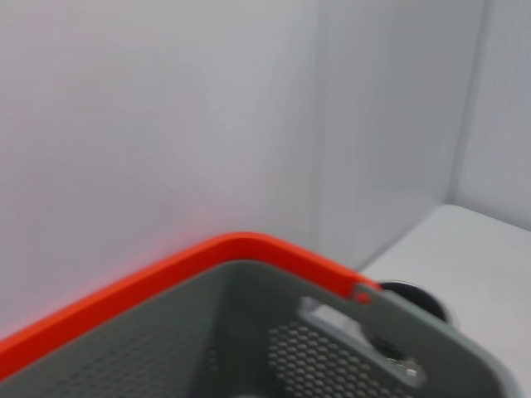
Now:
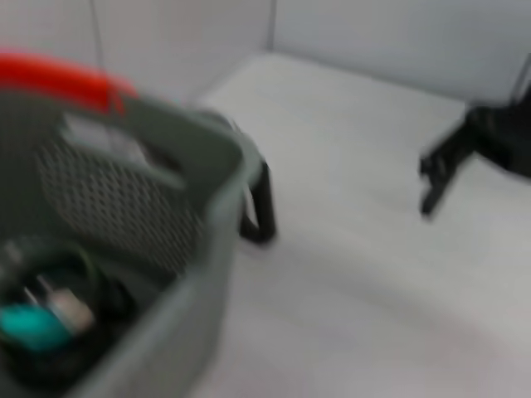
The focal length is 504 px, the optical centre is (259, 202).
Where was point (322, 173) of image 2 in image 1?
[514, 345]
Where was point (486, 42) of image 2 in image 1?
out of view
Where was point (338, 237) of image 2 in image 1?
out of view
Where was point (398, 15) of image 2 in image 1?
out of view
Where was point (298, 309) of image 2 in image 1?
out of view
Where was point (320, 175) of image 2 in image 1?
[512, 346]
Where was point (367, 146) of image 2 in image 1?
out of view
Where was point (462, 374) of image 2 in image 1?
out of view
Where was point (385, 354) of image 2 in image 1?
out of view
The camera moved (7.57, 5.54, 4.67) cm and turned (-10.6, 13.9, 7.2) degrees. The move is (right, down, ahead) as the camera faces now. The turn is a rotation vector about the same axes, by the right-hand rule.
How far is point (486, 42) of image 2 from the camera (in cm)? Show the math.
Match in image 1: out of view, so can't triangulate
Depth by eye ≈ 71.4 cm
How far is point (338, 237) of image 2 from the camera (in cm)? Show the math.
Match in image 1: out of view, so can't triangulate
Depth by eye ≈ 52.5 cm
